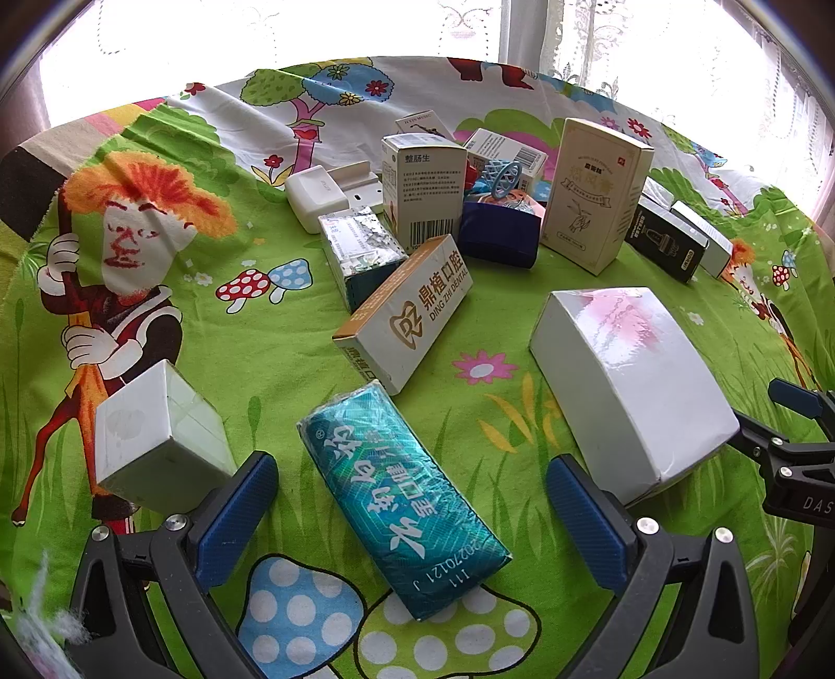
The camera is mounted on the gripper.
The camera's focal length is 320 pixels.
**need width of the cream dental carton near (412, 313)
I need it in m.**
0.032 m

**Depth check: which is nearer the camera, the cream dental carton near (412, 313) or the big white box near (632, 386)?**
The big white box

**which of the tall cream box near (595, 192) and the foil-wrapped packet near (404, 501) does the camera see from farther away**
The tall cream box

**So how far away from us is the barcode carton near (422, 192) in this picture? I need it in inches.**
6.3 in

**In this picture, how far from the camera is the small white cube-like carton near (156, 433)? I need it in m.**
0.070 m

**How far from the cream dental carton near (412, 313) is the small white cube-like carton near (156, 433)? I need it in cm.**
10.3 cm

